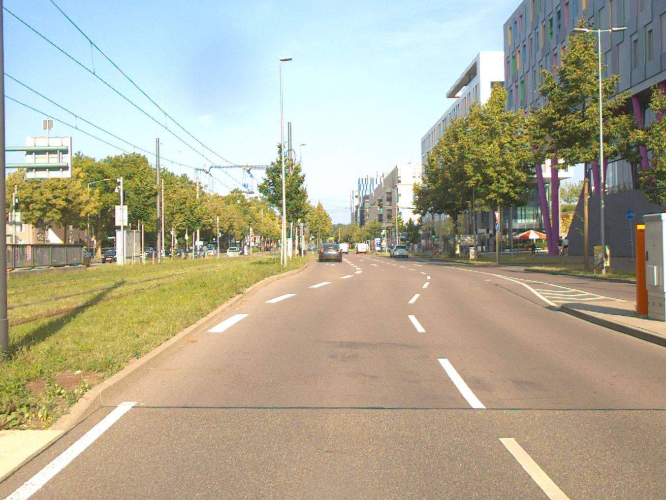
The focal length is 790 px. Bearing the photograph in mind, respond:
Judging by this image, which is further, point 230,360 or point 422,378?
point 230,360

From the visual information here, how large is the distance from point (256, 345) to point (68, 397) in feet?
14.4

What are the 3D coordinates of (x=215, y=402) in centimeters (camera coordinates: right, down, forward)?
(-109, 135, 743)

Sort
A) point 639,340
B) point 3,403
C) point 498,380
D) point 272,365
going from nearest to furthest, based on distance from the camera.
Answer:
point 3,403 < point 498,380 < point 272,365 < point 639,340

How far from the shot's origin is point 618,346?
11.4 meters

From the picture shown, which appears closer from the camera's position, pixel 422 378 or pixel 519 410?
pixel 519 410

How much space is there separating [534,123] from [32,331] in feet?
104

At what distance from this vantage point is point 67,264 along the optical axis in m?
38.1

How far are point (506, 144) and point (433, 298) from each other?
1516 inches

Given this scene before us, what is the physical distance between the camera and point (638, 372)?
916 centimetres

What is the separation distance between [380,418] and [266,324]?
24.8ft

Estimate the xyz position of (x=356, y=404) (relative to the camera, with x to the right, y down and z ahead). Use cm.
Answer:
(21, 136, 735)

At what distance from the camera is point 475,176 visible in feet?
187

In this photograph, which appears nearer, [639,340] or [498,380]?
[498,380]

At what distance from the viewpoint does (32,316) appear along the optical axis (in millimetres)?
15004

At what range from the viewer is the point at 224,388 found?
26.8 feet

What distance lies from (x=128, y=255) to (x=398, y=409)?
47.0 metres

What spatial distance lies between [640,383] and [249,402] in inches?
162

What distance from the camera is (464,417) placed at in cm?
683

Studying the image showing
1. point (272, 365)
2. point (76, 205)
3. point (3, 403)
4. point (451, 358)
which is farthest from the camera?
point (76, 205)

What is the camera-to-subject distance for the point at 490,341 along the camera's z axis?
11879 millimetres

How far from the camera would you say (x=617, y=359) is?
10.2 metres

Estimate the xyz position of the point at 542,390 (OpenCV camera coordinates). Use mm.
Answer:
(2130, 1360, 8052)
